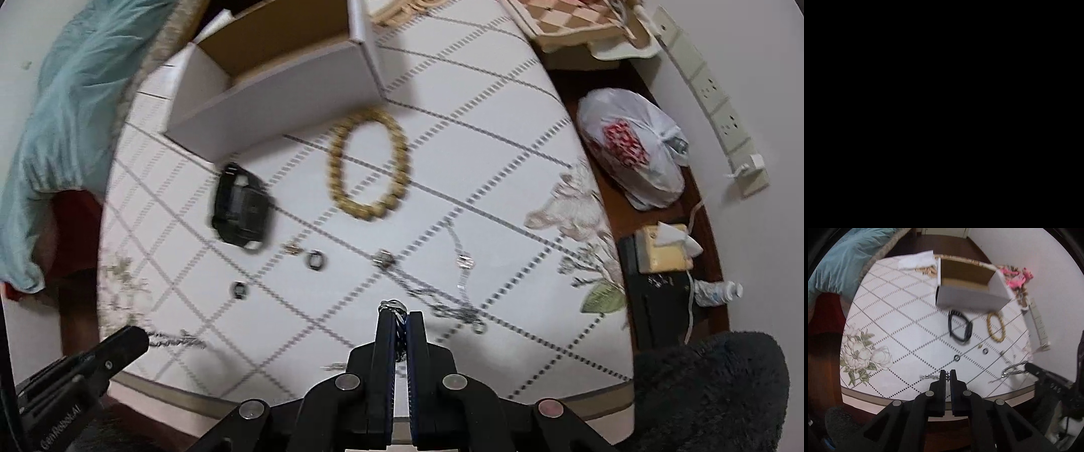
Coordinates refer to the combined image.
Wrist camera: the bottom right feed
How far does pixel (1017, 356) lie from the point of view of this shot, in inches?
10.1 in.
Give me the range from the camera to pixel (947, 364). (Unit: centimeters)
21.5 cm.
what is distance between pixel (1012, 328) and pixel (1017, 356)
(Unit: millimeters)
86 mm.
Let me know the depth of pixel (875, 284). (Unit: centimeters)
23.2 cm.
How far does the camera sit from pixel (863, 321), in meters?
0.201 m.
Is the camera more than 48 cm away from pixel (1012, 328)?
No.
